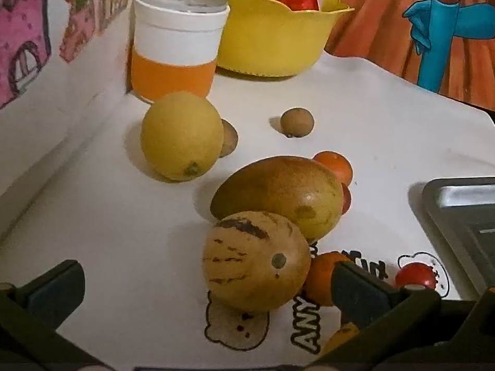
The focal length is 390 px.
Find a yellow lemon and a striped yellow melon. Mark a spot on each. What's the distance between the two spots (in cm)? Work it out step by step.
Yellow lemon: at (182, 135), depth ≈ 23.6 cm
Striped yellow melon: at (257, 256), depth ≈ 16.5 cm
Difference in the image plane ≈ 7.0 cm
Depth difference = 23.6 - 16.5 = 7.1 cm
Distance = sqrt(difference in the image plane^2 + depth difference^2) = sqrt(7.0^2 + 7.1^2) = 10.0 cm
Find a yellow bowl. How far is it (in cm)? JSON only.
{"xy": [266, 40], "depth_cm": 37.4}
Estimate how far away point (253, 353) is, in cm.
16.7
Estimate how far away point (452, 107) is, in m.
0.48
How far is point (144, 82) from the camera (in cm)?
33.7
